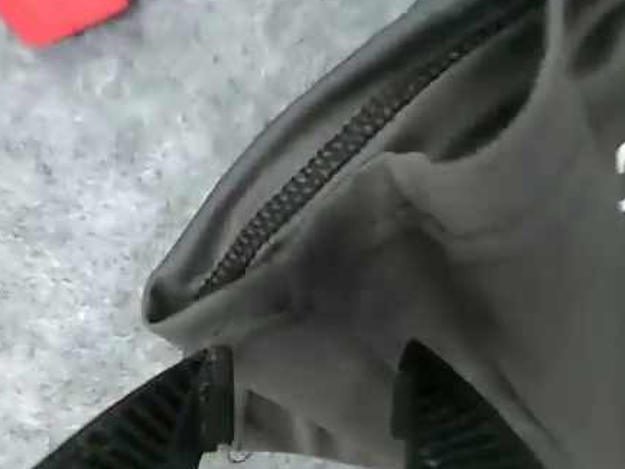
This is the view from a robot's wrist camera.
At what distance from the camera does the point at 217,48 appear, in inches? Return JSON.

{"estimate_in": 5.1}

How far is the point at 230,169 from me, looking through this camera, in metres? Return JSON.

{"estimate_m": 0.136}

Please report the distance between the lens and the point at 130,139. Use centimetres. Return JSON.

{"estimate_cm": 13.6}

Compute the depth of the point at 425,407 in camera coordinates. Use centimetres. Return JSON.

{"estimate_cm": 10.8}

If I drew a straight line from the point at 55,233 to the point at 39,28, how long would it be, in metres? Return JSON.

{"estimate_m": 0.045}

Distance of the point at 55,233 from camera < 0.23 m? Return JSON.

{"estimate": true}

